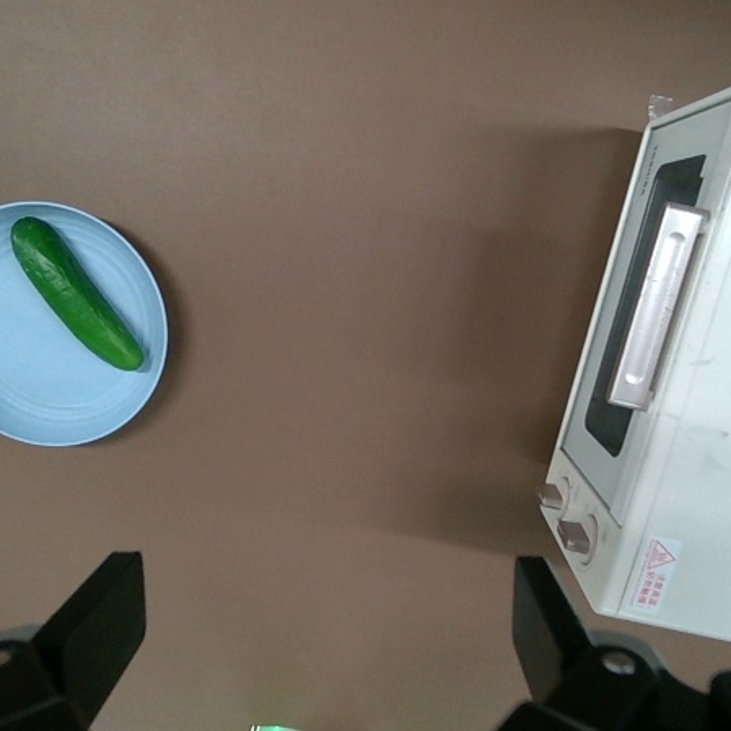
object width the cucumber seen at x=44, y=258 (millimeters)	40
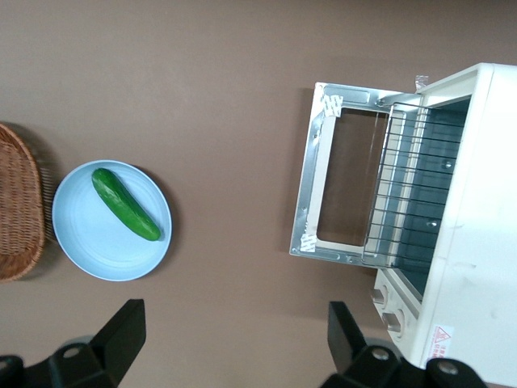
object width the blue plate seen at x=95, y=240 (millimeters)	224
